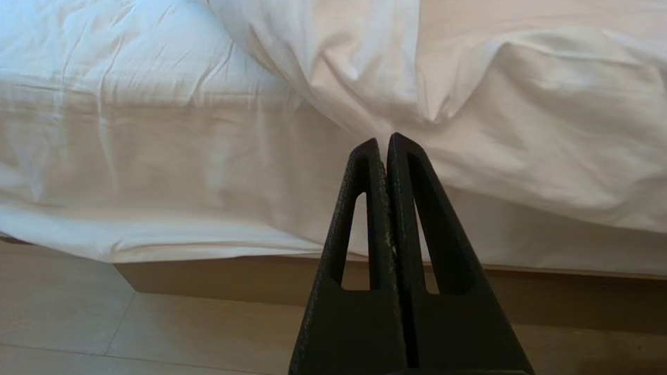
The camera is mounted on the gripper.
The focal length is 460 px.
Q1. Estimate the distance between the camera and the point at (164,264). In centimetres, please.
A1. 80.3

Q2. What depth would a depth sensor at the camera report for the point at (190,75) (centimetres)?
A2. 44.7

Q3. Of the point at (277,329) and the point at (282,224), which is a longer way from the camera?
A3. point at (277,329)

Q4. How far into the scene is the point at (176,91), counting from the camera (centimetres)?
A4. 45.1

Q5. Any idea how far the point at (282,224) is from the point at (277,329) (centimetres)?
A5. 35.9

